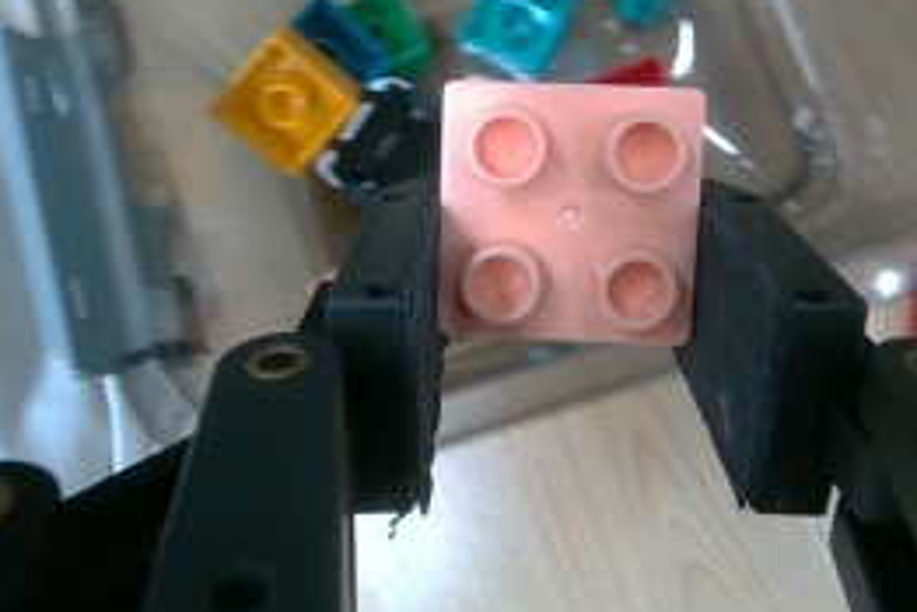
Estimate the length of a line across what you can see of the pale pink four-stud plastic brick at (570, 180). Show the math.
Actual size ≈ 3.4 cm
Edge pixels: (565, 338), (574, 86)
Apparent size = sqrt((574 - 565)^2 + (338 - 86)^2) = 252 px
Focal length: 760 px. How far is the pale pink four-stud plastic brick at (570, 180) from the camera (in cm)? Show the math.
Depth = focal length * actual size / apparent size = 760 * 3.4 / 252 = 10.3 cm
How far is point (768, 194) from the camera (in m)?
0.28
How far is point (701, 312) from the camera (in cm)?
9.6
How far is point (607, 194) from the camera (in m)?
0.10
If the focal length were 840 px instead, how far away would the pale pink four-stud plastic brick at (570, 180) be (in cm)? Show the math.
Depth = focal length * actual size / apparent size = 840 * 3.4 / 252 = 11.3 cm
